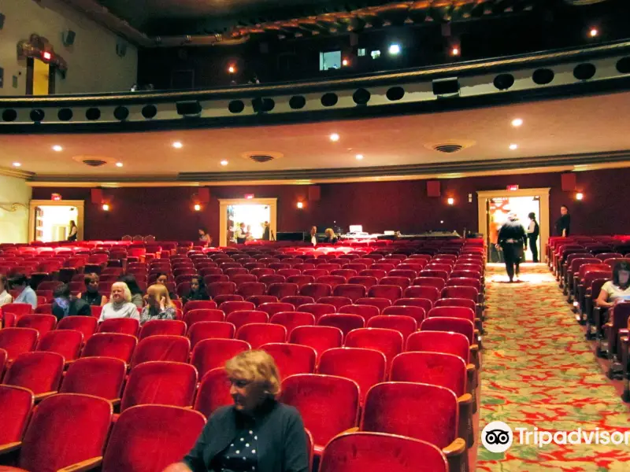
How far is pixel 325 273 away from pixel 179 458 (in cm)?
564

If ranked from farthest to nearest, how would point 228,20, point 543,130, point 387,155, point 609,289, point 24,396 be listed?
1. point 228,20
2. point 387,155
3. point 543,130
4. point 609,289
5. point 24,396

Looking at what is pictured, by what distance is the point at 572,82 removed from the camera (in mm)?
8032

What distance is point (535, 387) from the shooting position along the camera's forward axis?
4.22 metres

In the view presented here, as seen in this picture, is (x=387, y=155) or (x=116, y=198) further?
(x=116, y=198)

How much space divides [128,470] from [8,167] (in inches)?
627

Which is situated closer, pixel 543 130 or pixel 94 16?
pixel 543 130

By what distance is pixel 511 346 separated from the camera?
17.8 ft

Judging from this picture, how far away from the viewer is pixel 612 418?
3.59 metres

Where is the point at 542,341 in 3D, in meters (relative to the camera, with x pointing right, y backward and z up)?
(2.42, -5.56, -1.13)

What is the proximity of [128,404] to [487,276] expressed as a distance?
911cm

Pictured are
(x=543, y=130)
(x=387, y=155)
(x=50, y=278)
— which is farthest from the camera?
(x=387, y=155)

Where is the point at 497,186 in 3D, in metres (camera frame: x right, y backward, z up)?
(5.20, -14.86, 1.40)

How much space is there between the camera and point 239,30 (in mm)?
15766

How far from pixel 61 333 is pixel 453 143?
9371 millimetres

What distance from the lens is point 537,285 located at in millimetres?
8967

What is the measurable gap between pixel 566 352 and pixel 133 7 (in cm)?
1481

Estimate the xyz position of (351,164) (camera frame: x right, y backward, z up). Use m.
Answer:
(1.04, -14.76, 2.06)

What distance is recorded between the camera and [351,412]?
2677 millimetres

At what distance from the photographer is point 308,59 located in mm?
16296

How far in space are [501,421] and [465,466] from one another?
44.6 inches

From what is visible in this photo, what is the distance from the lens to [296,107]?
31.9ft

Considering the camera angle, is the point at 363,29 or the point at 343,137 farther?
the point at 363,29
